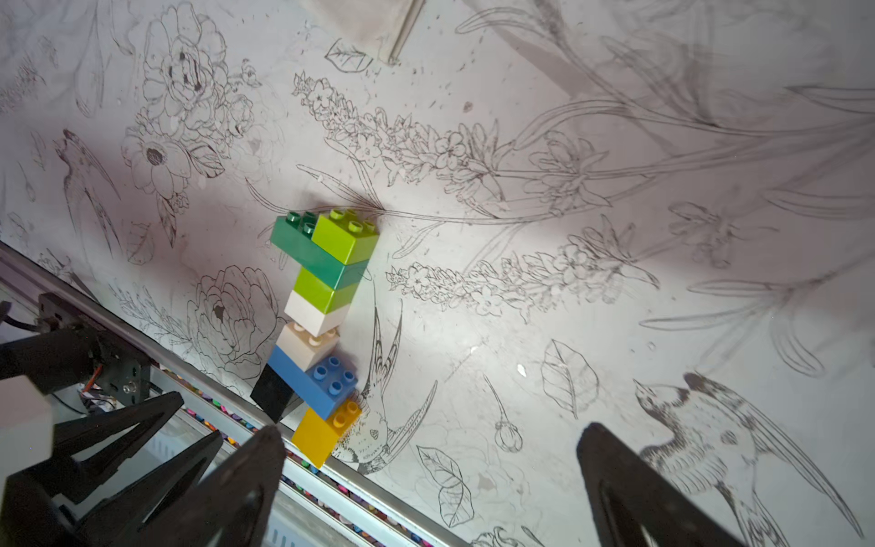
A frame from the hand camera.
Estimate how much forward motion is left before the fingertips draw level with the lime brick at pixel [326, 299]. 12.0 centimeters more.
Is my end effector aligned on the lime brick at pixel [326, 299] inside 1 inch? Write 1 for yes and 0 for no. 0
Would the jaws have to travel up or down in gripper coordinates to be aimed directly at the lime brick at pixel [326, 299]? Go down.
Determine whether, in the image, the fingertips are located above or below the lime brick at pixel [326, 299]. In the image, the fingertips are below the lime brick at pixel [326, 299].
